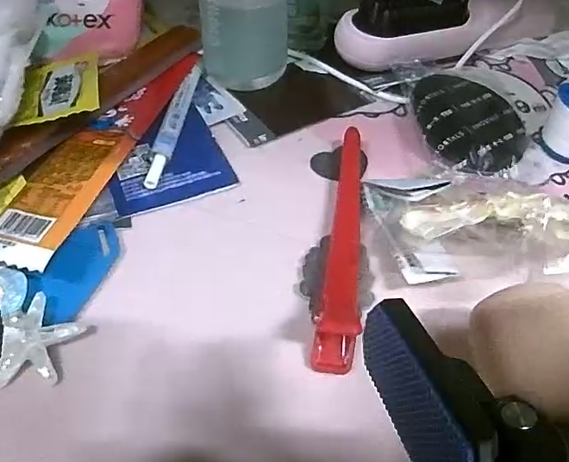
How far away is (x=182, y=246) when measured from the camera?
219 mm

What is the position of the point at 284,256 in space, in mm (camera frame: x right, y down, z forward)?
(0, 11, 220)

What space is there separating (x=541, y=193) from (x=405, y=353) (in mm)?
193

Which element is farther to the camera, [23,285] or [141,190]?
[141,190]

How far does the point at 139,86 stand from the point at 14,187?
0.088 m

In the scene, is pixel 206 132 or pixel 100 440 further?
pixel 206 132

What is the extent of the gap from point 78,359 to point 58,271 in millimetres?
39

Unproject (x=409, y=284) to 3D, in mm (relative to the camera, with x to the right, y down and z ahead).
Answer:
(52, 22, 216)

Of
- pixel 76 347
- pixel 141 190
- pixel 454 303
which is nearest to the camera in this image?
pixel 76 347

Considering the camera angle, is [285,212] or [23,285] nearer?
[23,285]

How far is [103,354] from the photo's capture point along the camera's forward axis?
184 mm

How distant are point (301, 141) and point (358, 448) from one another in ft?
0.502

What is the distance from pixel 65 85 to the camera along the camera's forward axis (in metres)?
0.245

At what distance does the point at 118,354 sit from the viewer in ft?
0.605

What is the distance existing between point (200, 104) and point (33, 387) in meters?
0.169

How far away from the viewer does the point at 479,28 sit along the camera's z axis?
31.2 cm

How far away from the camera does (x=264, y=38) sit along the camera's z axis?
262mm

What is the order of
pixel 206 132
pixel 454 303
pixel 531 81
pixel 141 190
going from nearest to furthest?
pixel 454 303 < pixel 141 190 < pixel 206 132 < pixel 531 81

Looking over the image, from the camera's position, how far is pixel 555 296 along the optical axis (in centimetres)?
16.5

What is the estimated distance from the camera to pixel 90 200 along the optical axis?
0.205 meters

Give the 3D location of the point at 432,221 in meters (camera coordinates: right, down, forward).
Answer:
(0.068, -0.003, 0.238)

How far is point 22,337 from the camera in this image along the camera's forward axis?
17.9cm

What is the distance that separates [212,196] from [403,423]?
0.157m
